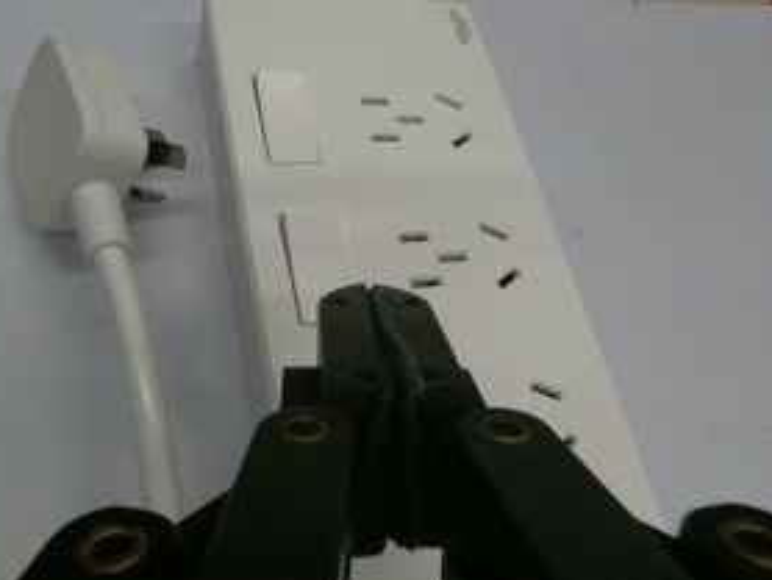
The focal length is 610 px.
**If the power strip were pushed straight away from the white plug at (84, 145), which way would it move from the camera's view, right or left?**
Right

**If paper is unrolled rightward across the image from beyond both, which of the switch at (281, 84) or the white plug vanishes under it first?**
The white plug

